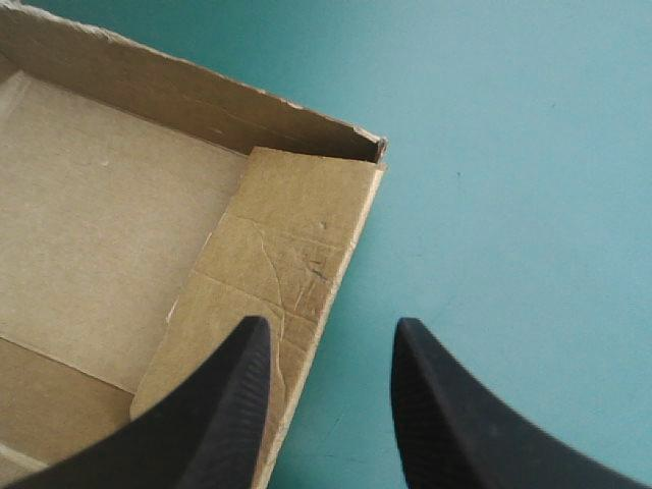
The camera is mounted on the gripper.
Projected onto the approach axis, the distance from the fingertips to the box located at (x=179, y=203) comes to 23.8 centimetres.
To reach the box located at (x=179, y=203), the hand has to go left.
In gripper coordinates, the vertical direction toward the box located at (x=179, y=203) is down.
